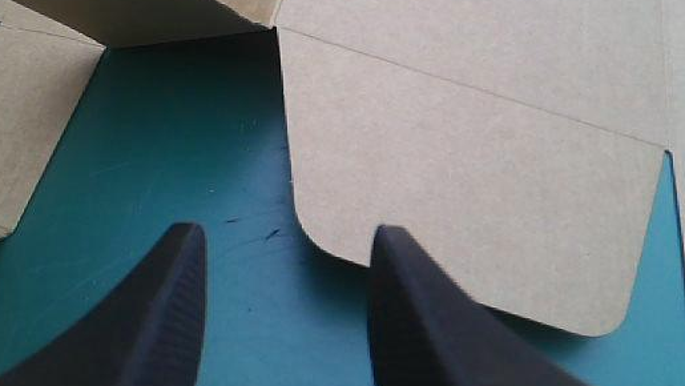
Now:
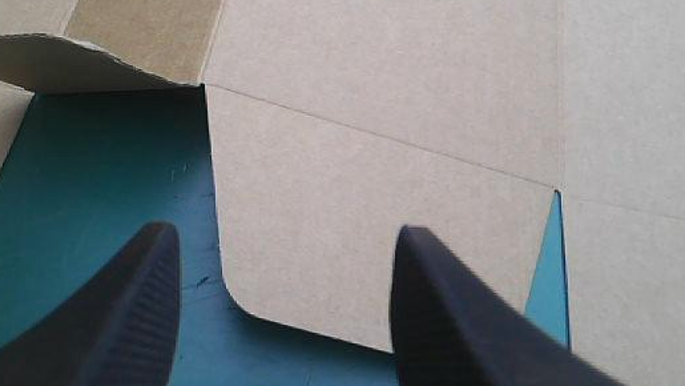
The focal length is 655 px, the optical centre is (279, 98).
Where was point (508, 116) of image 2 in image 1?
[609, 70]
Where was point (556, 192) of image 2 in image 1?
[666, 152]
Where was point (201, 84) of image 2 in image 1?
[273, 27]
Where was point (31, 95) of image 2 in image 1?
[102, 49]
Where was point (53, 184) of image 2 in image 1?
[121, 133]
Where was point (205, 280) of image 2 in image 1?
[275, 232]
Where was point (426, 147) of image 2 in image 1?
[517, 98]
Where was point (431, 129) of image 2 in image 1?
[522, 81]
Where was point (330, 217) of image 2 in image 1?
[412, 163]
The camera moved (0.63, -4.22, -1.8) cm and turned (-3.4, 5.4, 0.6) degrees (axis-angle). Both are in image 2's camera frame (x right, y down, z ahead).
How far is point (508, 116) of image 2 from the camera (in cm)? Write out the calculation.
In image 1: (609, 70)
Lens distortion: small
Corrected for the turn = (609, 70) rotated by (3.4, -5.4, -0.6) degrees = (536, 30)
Shift in y = 30 - 116 = -86 px
Pixels from centre = 30 - 98 = -68 px
Depth = (focal length * move down - pixels from centre * move ahead) / shift = (655 * (-4.22) - (-68) * (-1.8)) / (-86) = (-2764.1 - 122.4) / (-86) = -2886.5 / (-86) = 33.6 cm
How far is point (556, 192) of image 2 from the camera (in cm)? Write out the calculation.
In image 1: (666, 152)
Lens distortion: small
Corrected for the turn = (666, 152) rotated by (3.4, -5.4, -0.6) degrees = (586, 108)
Shift in y = 108 - 192 = -84 px
Pixels from centre = 108 - 98 = 10 px
Depth = (focal length * move down - pixels from centre * move ahead) / shift = (655 * (-4.22) - 10 * (-1.8)) / (-84) = (-2764.1 - (-18)) / (-84) = -2746.1 / (-84) = 32.7 cm
